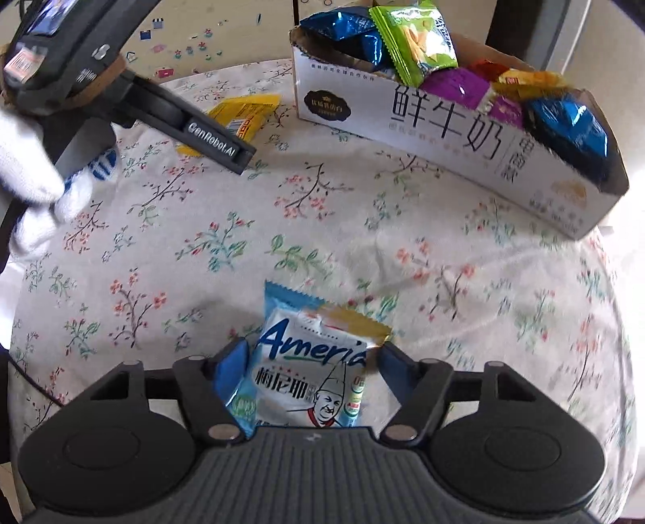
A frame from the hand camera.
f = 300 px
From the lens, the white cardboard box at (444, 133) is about 7.4 inches away.
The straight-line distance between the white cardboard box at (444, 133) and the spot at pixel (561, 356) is 7.2 inches.
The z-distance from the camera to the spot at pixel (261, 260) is 7.4 inches.
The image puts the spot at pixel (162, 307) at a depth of 6.9 inches.
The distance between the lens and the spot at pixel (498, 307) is 6.5 inches.
